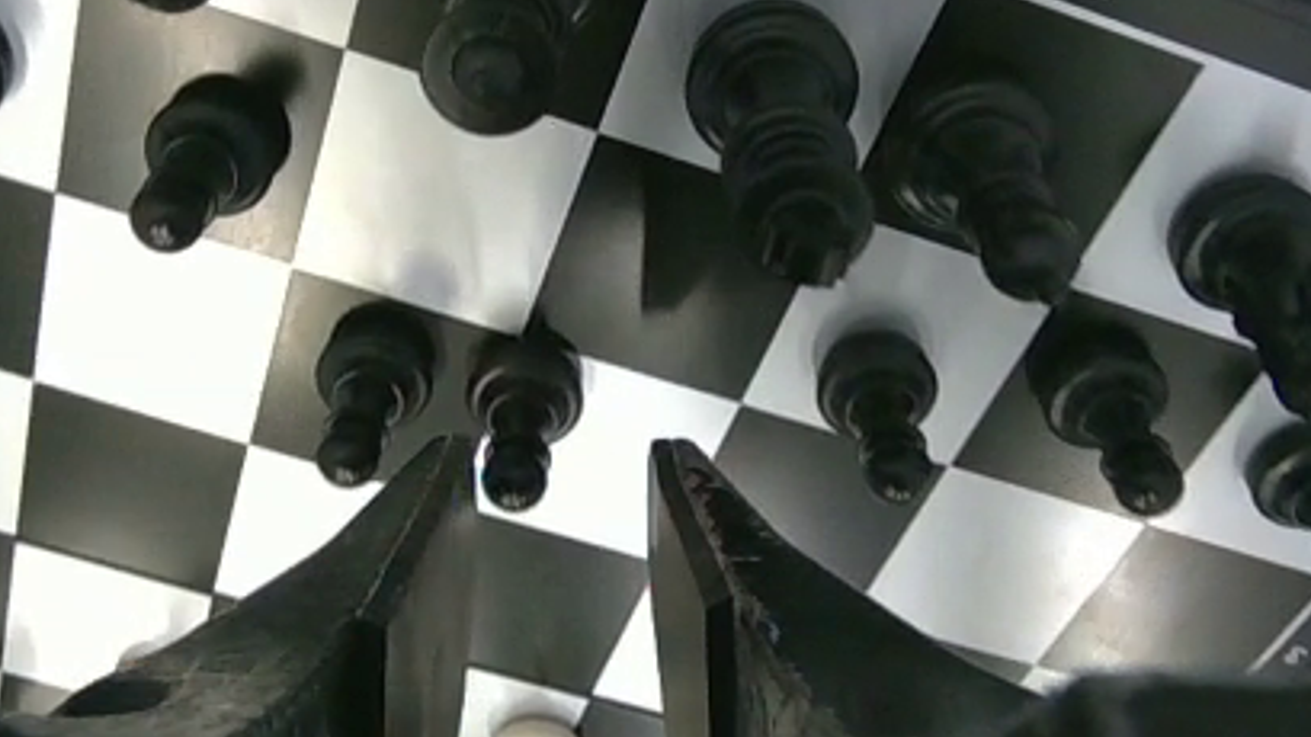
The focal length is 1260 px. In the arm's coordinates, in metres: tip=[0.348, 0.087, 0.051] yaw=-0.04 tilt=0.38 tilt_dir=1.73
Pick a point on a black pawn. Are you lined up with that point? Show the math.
Black pawn: pixel (524, 414)
Going straight down, the gripper lands at: (563, 402)
Offset right in the image ~ -0.005 m
Offset up in the image ~ -0.002 m
Image right, in the arm's axes = (cos(yaw), sin(yaw)) = (cos(-0.04), sin(-0.04)) = (0.999, -0.040)
Image up, in the arm's axes = (-sin(yaw), cos(yaw)) = (0.040, 0.999)
Move = offset right * image right + offset up * image up = -0.005 * (0.999, -0.040) + (-0.002) * (0.040, 0.999) = (-0.005, -0.002) m
Target = tip + move = (0.348, 0.087) + (-0.005, -0.002) = (0.343, 0.085) m
Distance to move = sqrt((-0.005)**2 + (-0.002)**2) = 0.005 m
Lined up (within 0.02 m)? 0.005 < 0.02, so yes
